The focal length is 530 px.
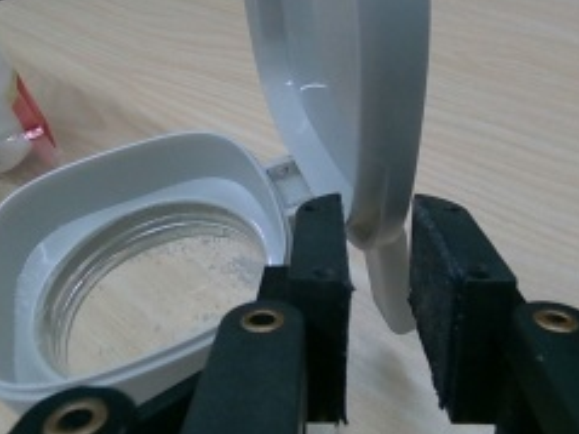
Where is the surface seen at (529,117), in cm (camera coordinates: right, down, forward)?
(14.2, -5.9, 30.0)

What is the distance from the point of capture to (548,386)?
0.188ft

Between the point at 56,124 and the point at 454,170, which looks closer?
the point at 454,170

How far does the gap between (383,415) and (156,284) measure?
122 millimetres

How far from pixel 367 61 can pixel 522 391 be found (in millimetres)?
51

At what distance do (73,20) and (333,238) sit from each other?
48.5cm

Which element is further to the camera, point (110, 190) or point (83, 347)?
point (83, 347)

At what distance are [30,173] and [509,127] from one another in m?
0.283

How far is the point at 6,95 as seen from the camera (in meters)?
0.284

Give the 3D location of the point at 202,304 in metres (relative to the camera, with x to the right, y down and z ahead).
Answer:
(-0.039, 0.039, 0.243)

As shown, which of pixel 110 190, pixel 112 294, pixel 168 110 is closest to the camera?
pixel 110 190

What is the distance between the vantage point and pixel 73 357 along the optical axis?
235 millimetres

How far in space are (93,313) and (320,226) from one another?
18.9 cm

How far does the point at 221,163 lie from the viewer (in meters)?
0.155

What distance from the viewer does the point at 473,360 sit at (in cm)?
7.6

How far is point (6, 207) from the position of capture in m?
0.144

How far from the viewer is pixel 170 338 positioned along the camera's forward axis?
233 mm

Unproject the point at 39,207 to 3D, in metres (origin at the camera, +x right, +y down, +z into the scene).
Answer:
(-0.068, -0.003, 0.151)

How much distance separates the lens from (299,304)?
0.075m

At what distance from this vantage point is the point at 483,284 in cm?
7.2

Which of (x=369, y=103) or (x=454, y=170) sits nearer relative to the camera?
(x=369, y=103)

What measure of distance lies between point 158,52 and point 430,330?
1.275 feet

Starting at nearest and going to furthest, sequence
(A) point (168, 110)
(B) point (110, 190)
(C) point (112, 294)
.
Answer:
(B) point (110, 190)
(C) point (112, 294)
(A) point (168, 110)
